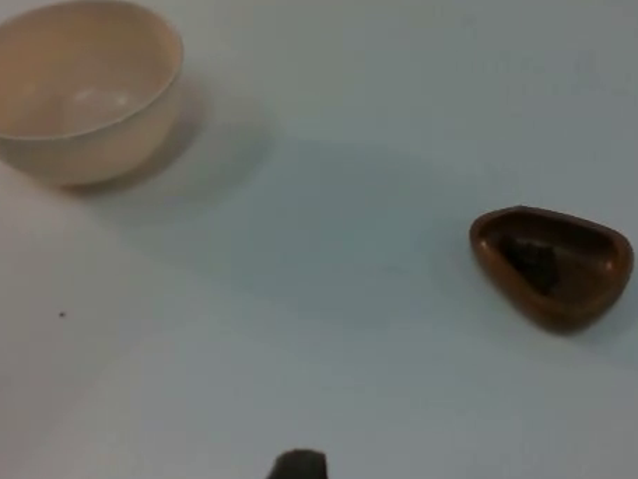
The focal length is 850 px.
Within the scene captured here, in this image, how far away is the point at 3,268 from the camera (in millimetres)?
537

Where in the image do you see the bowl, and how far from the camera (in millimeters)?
[67, 84], 625 millimeters

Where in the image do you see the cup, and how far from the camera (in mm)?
(553, 264), 493 mm

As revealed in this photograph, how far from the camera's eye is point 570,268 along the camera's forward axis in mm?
491

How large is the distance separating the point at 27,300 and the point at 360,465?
0.228 m

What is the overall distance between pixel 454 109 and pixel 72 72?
27.2cm

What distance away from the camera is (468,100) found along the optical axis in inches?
24.23

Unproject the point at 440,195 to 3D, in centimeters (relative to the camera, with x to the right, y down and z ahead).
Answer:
(7.8, -2.9, 55.1)

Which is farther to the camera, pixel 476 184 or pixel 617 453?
pixel 476 184

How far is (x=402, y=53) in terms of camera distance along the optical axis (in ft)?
2.163

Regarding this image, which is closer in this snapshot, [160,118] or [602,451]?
[602,451]

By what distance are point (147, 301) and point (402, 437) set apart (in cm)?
17.5

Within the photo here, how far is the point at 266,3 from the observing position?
71.9 cm

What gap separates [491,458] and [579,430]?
0.049m

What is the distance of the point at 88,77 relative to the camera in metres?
0.628

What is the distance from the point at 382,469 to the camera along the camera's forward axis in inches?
16.58

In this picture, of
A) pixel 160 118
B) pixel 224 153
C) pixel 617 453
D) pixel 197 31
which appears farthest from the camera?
pixel 197 31

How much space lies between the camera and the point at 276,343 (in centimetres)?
48.0

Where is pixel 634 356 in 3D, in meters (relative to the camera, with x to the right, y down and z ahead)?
(0.171, 0.063, 0.454)
